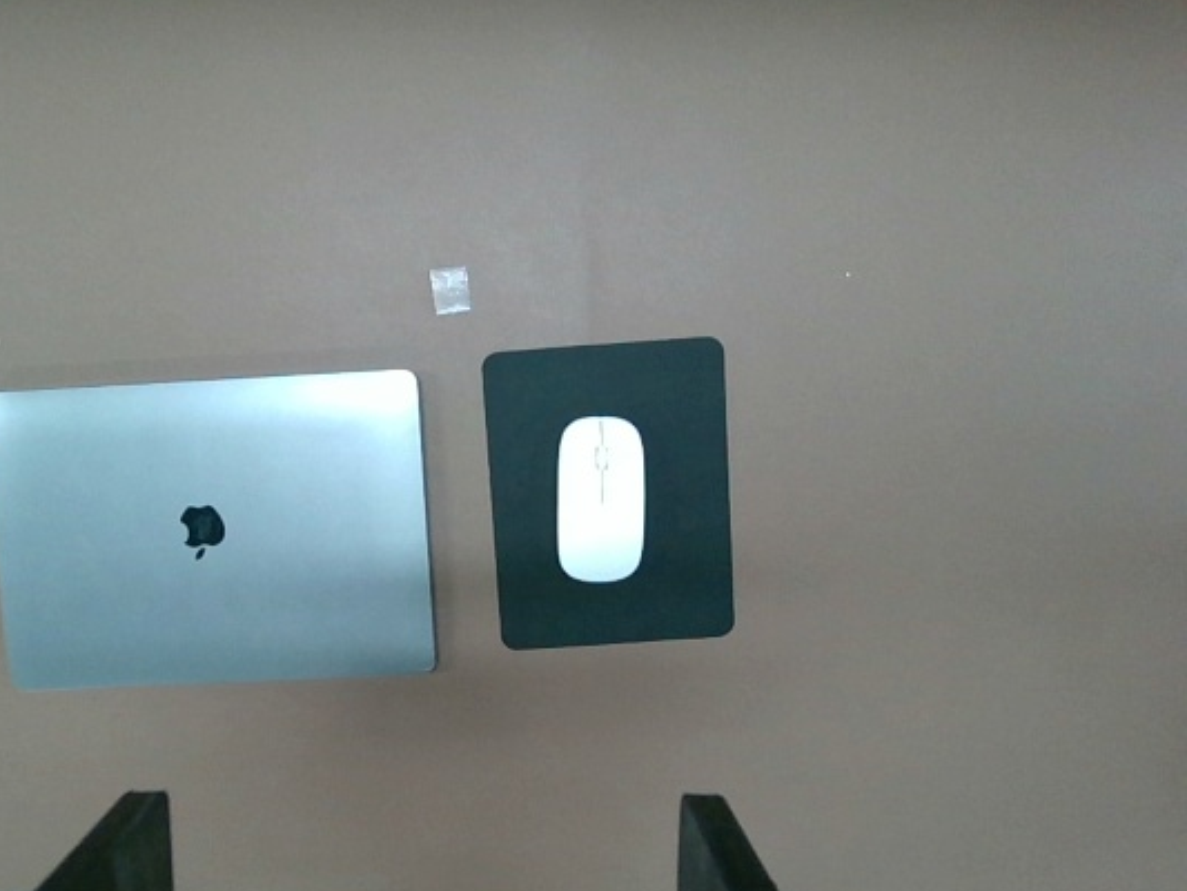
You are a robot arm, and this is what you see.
Operator: What width must the gripper clear to close on the mouse (cm)? Leave out the unit.
Robot: 6
Operator: How long would the mouse be if I held it up to a ruler (cm)? Leave out the unit.
Robot: 11
Operator: how far is it the small pale scrap near (446, 279) to the mouse near (600, 446)
Measure in cm. Leave out the unit.
Robot: 15
